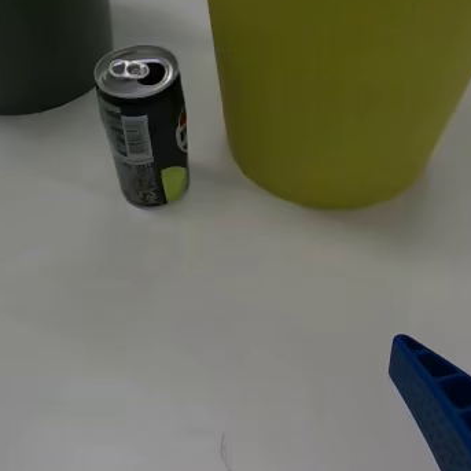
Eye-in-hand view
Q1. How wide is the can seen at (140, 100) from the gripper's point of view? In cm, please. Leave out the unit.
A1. 5.1

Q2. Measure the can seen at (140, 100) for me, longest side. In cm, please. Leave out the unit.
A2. 10.9

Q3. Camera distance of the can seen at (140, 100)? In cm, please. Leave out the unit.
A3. 31.5

